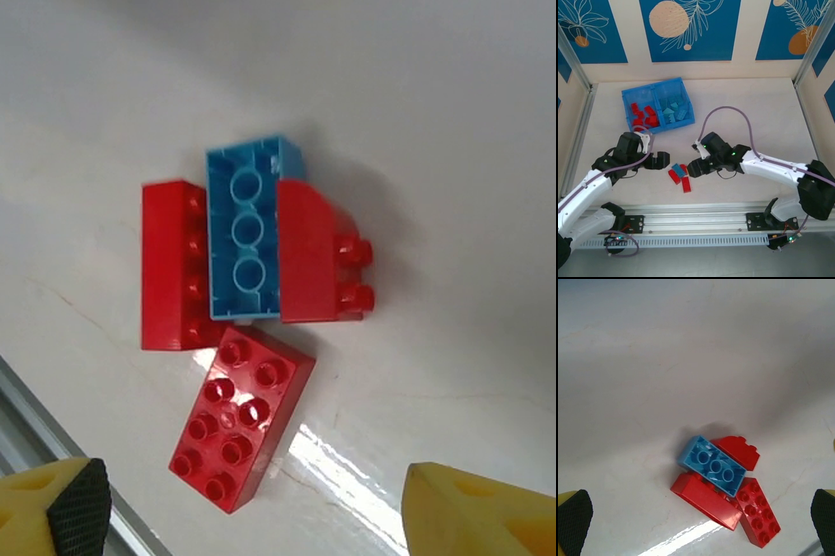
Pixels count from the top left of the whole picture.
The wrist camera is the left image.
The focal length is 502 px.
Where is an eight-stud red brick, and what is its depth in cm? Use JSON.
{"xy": [239, 414], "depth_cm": 18.0}
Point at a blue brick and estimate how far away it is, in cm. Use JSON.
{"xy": [247, 242], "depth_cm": 18.2}
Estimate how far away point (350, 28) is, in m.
0.186
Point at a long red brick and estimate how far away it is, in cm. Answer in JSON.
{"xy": [171, 268], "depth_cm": 18.7}
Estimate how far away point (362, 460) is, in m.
0.181
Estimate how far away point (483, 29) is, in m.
0.165
